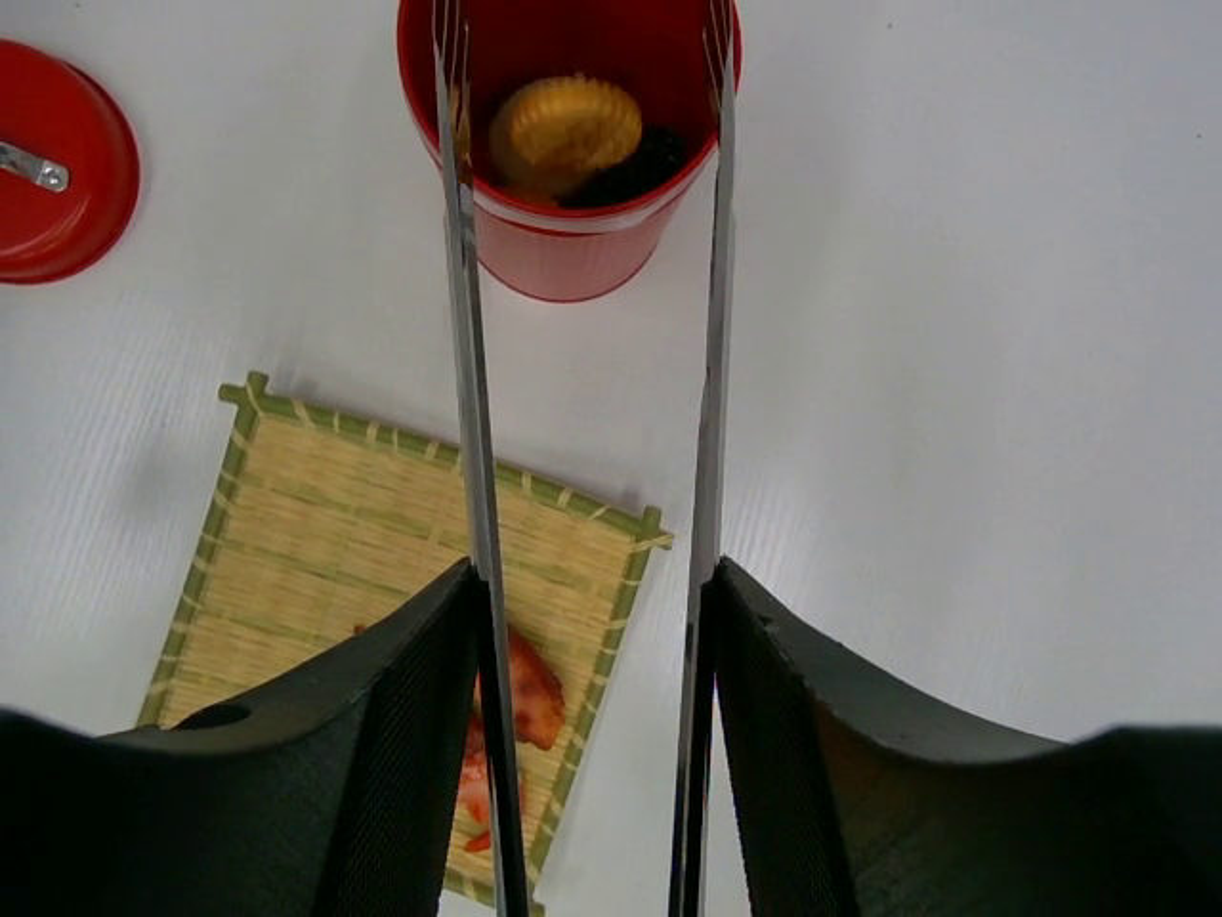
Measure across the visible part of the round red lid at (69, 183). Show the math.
Real size ≈ 9.3 cm
Endpoints: (69, 65), (69, 274)
Size in the image = 274 - 65 = 209 px
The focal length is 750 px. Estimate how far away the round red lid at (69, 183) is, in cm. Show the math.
Distance = focal length · real size / size in the image = 750 · 9.3 / 209 = 33.4 cm
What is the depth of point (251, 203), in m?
0.36
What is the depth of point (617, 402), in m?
0.38
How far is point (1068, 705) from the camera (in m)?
0.41
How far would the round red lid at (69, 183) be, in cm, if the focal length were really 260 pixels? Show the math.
Distance = focal length · real size / size in the image = 260 · 9.3 / 209 = 11.6 cm
